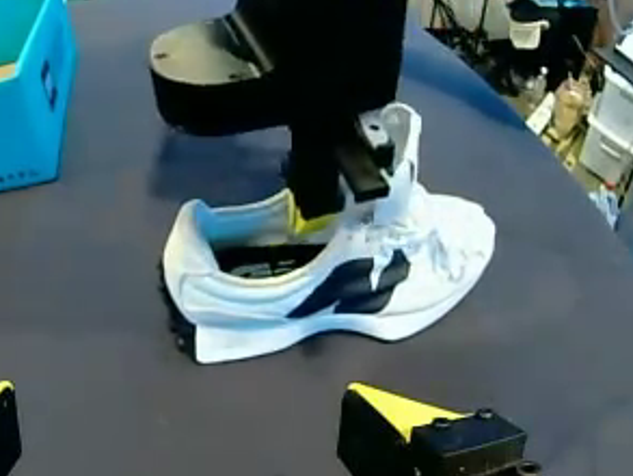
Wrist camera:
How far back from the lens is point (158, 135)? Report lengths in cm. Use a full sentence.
From the viewpoint of this photo, point (158, 135) is 51.8 centimeters away.
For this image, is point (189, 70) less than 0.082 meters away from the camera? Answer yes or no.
No
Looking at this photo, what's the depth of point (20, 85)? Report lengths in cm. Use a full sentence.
Point (20, 85) sits 35.3 centimeters from the camera.
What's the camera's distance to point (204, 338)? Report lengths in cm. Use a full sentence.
From the viewpoint of this photo, point (204, 338) is 32.3 centimeters away.
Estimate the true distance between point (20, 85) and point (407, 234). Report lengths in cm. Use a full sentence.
Going straight from point (20, 85) to point (407, 234) covers 37.5 centimeters.
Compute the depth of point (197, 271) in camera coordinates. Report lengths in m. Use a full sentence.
The distance from the camera to point (197, 271) is 0.281 meters.
